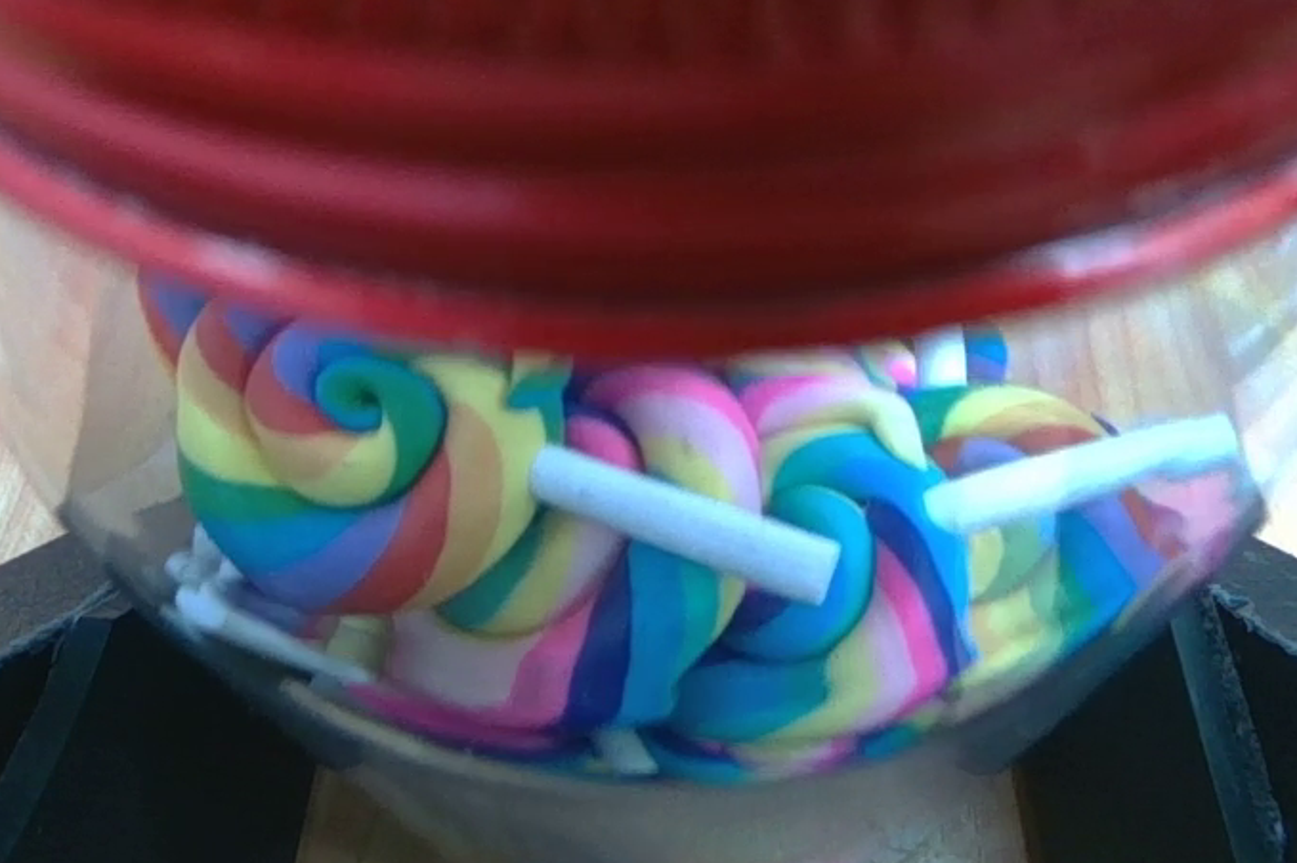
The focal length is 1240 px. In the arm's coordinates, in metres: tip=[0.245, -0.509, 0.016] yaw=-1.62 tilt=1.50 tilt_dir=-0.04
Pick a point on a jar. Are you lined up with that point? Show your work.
Jar: at (1280, 296)
Spot straight below the gripper: (676, 461)
Error right in the picture ≈ 0.079 m
Error up in the picture ≈ 0.023 m
Picture right, in the arm's axes = (cos(yaw), sin(yaw)) = (cos(-1.62), sin(-1.62)) = (-0.049, -0.999)
Picture up, in the arm's axes = (-sin(yaw), cos(yaw)) = (0.999, -0.049)
Move = error right × picture right + error up × picture up = 0.079 × (-0.049, -0.999) + 0.023 × (0.999, -0.049) = (0.019, -0.080) m
Target = tip + move = (0.245, -0.509) + (0.019, -0.080) = (0.264, -0.589) m
Length of the move = √(0.019² + (-0.080)²) = 0.082 m
Lined up (within 0.02 m)? 0.082 ≥ 0.02, so no
